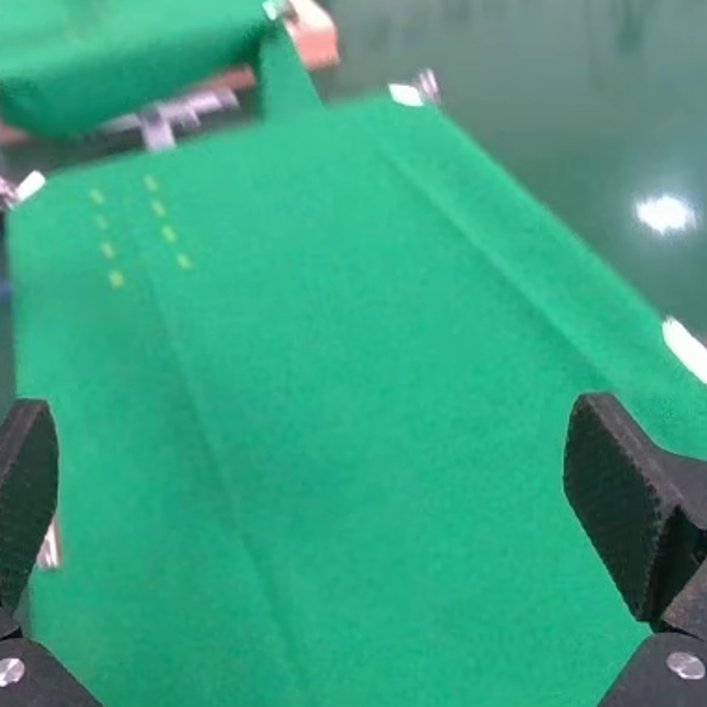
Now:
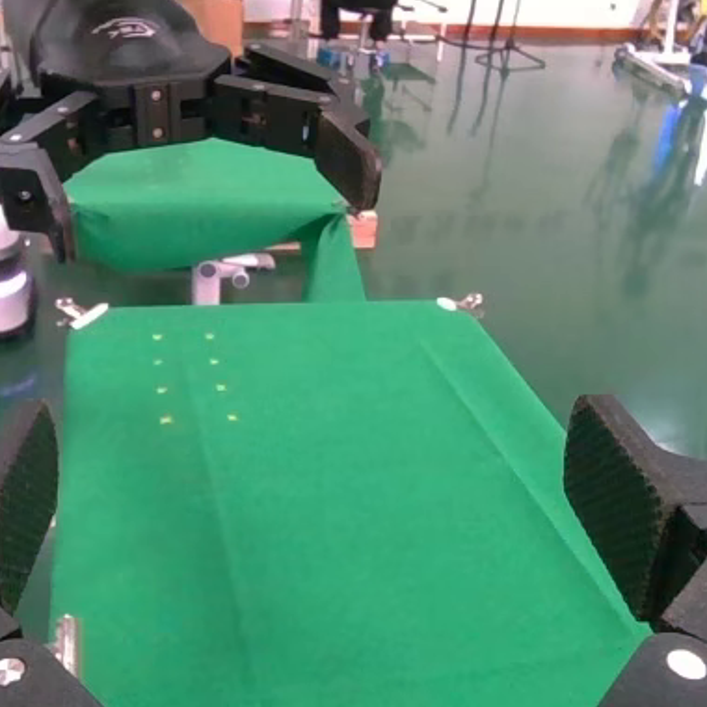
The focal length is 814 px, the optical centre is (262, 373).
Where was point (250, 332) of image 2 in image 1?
[194, 169]
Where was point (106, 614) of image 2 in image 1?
[83, 488]
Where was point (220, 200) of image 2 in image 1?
[146, 37]
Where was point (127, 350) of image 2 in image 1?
[68, 217]
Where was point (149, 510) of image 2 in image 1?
[114, 376]
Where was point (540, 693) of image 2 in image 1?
[534, 477]
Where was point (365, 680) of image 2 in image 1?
[351, 500]
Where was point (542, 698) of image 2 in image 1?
[536, 482]
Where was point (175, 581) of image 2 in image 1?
[148, 441]
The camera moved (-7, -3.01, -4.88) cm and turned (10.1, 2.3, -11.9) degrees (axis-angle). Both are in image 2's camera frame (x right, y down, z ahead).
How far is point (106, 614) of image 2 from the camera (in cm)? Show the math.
Match in image 1: (83, 488)
Lens distortion: small
Without the rotation = (83, 488) rotated by (-10.1, -2.3, 11.9) degrees = (5, 595)
Shift in x = 5 - 106 = -101 px
Pixels from centre = 5 - 262 = -257 px
Depth = (focal length × move right - pixels from centre × move ahead) / shift = (814 × (-7) - (-257) × (-4.88)) / (-101) = (-5698 - 1254.16) / (-101) = -6952.16 / (-101) = 68.8 cm
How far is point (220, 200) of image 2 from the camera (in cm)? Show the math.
Match in image 1: (146, 37)
Lens distortion: small
Without the rotation = (146, 37) rotated by (-10.1, -2.3, 11.9) degrees = (174, 174)
Shift in x = 174 - 220 = -46 px
Pixels from centre = 174 - 262 = -88 px
Depth = (focal length × move right - pixels from centre × move ahead) / shift = (814 × (-7) - (-88) × (-4.88)) / (-46) = (-5698 - 429.44) / (-46) = -6127.44 / (-46) = 133.2 cm
